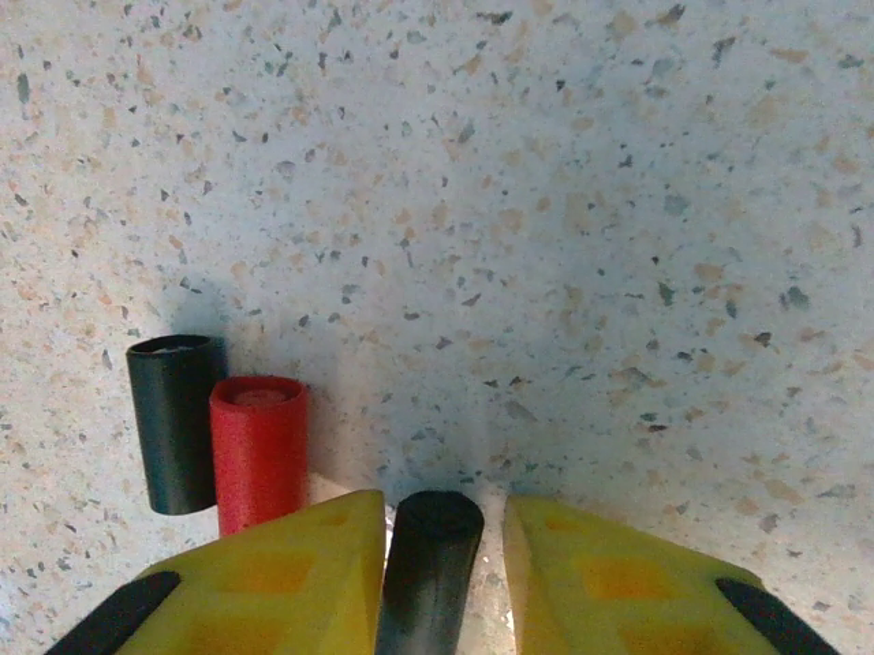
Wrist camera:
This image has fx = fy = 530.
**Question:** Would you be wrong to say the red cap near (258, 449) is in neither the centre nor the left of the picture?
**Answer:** yes

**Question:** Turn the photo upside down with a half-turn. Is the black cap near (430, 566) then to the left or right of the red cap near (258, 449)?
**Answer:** left

